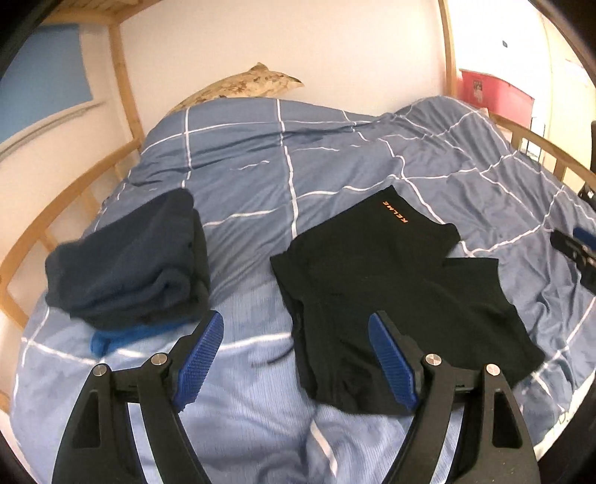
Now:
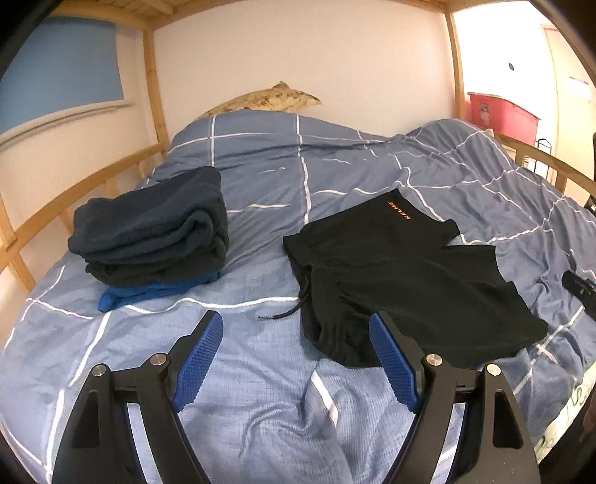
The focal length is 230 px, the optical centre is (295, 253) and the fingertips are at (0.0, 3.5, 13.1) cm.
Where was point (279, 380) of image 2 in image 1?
[279, 430]
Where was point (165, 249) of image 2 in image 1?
[142, 304]
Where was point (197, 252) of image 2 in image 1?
[177, 302]
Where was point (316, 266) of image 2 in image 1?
[308, 297]
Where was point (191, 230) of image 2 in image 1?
[164, 288]
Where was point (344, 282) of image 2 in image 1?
[339, 313]
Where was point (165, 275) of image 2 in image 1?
[149, 320]
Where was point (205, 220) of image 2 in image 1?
[177, 279]
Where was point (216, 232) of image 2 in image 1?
[194, 278]
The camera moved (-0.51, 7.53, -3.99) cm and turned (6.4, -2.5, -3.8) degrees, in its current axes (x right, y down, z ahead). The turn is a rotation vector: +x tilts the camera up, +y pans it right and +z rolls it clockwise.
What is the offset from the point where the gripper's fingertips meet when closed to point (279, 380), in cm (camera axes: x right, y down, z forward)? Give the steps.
Match in image 1: (279, 430)
Lens distortion: too large to triangulate
Estimated depth ≈ 20.6 cm
Right of the camera ≈ -1.6 cm
Down from the camera ≈ 12.8 cm
Offset = (right, down, depth) - fingertips = (-1.6, 12.8, 20.6) - (0.0, 3.5, 13.1) = (-1.6, 9.3, 7.5) cm
Between the fingers? no
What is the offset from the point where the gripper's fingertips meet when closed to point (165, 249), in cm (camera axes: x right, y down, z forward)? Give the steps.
Match in image 1: (142, 304)
Lens distortion: too large to triangulate
Estimated depth ≈ 26.0 cm
Right of the camera ≈ -16.6 cm
Down from the camera ≈ -0.6 cm
Offset = (right, down, depth) - fingertips = (-16.6, -0.6, 26.0) - (0.0, 3.5, 13.1) = (-16.6, -4.1, 12.9) cm
Between the fingers? no
